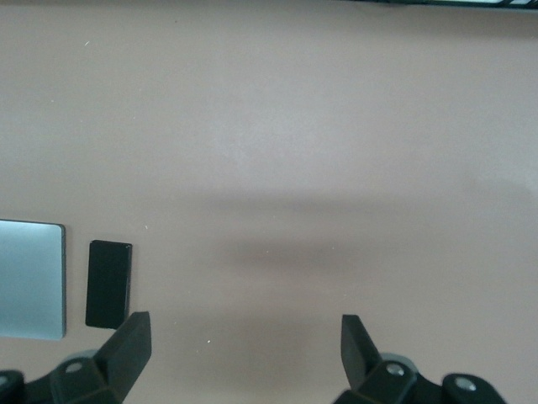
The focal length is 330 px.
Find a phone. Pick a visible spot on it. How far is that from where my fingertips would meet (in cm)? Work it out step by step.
Where the fingertips would meet: at (249, 321), depth ≈ 16.4 cm
Phone: at (108, 282), depth ≈ 56.7 cm
Forward = object depth − fingertip depth = 56.7 − 16.4 = 40.3 cm
Right of the fingertips ≈ -27.4 cm
Down from the fingertips ≈ 7.9 cm
Distance = √(forward² + right² + down²) = √(40.3² + (-27.4)² + 7.9²) = 49.4 cm
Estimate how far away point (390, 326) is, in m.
0.577
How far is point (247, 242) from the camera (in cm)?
56.3
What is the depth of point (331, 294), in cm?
57.2
